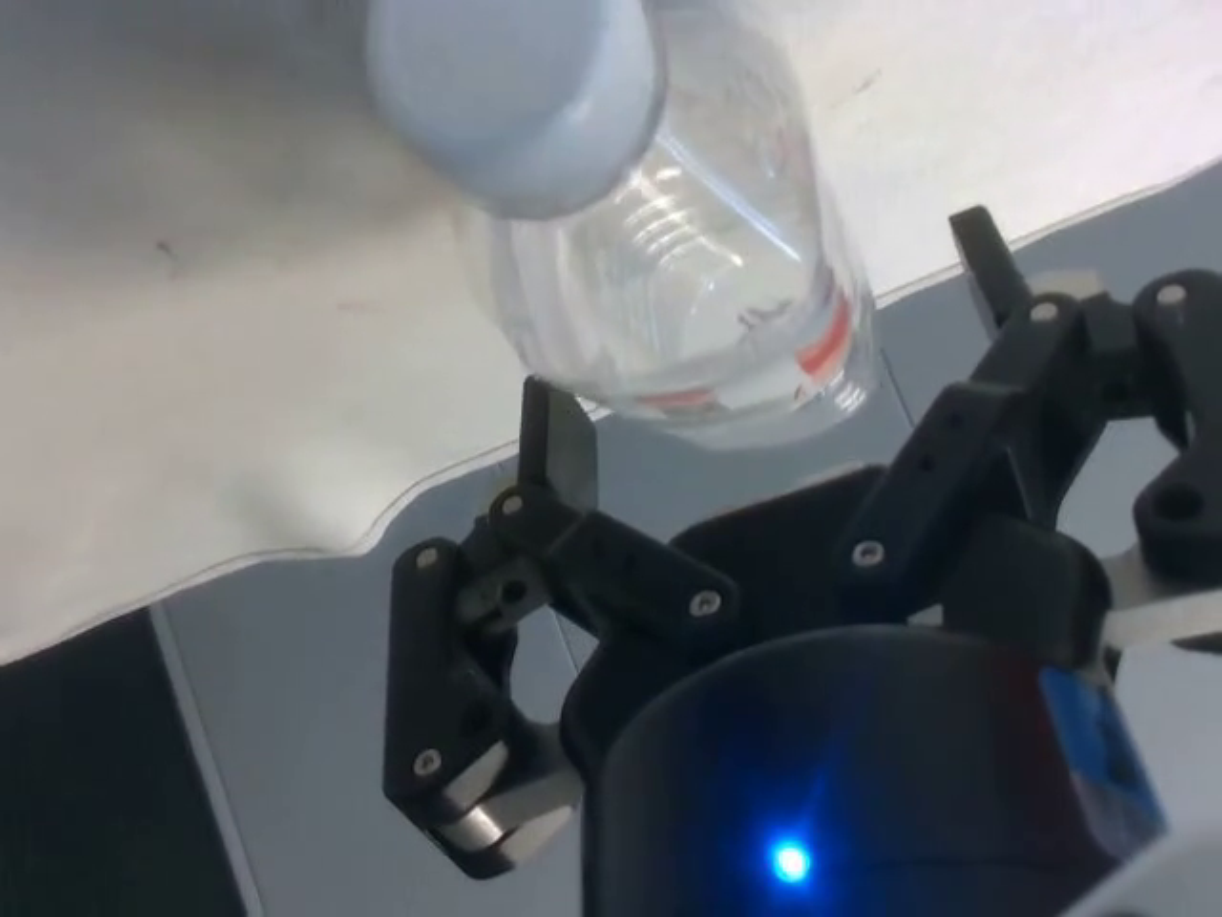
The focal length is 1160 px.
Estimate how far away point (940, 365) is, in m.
1.103
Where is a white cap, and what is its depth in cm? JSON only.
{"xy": [527, 100], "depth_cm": 13.1}
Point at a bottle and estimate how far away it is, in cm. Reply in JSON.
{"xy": [697, 300], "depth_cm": 18.2}
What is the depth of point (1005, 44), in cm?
28.9
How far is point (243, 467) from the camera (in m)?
0.405
